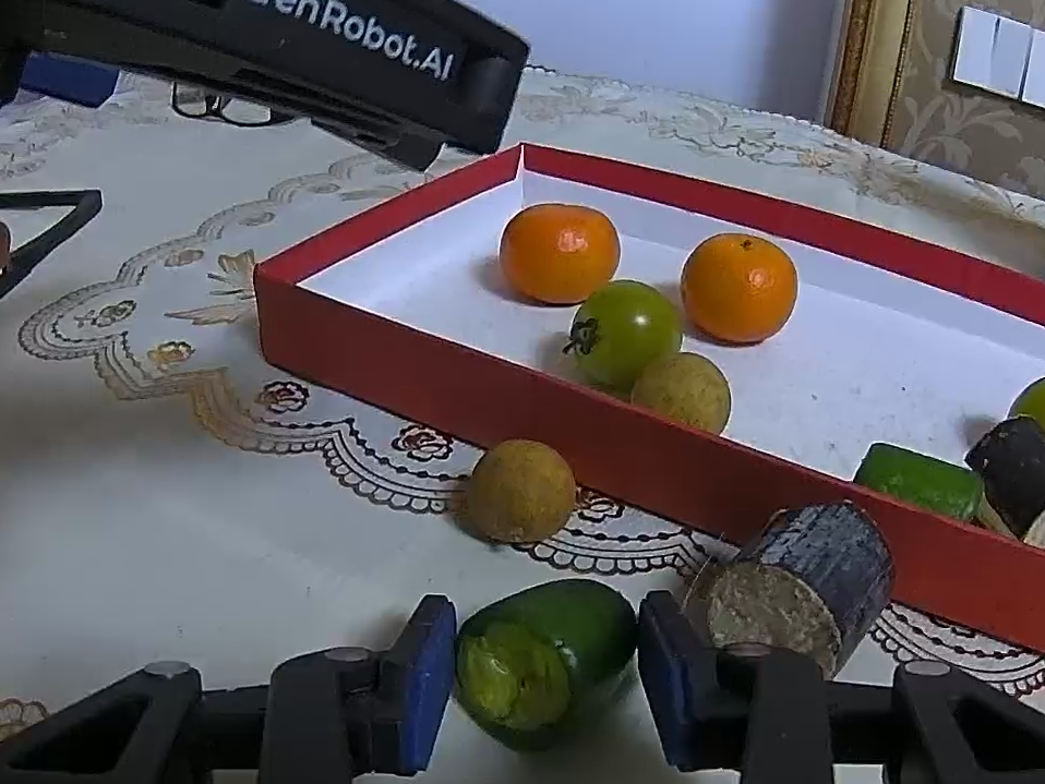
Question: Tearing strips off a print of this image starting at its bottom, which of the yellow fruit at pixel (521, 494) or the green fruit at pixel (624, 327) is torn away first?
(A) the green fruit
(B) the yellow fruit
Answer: B

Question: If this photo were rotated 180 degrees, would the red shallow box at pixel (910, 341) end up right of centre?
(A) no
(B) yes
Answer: A

